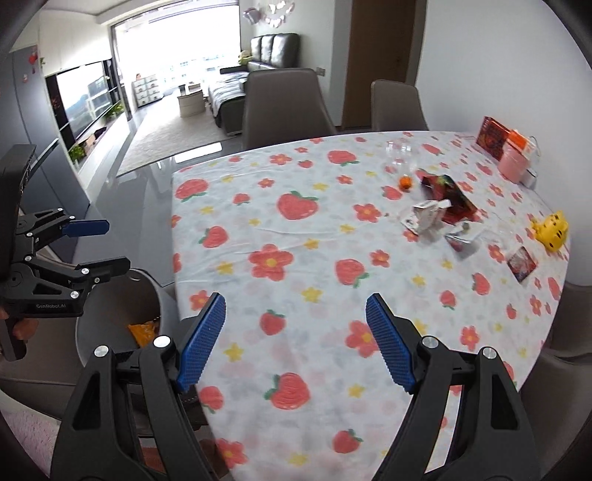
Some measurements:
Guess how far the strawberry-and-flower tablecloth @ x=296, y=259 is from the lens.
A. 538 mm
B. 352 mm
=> B
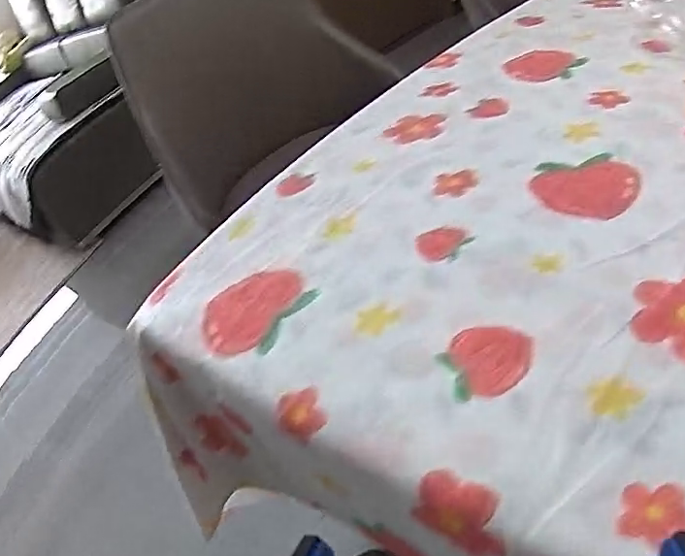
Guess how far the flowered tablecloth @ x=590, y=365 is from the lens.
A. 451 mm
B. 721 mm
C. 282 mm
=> C
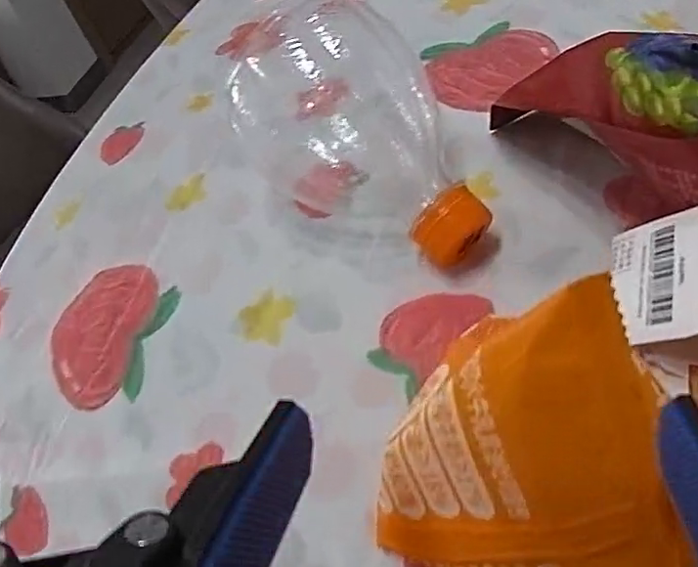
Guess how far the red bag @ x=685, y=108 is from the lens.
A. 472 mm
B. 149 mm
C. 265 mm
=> B
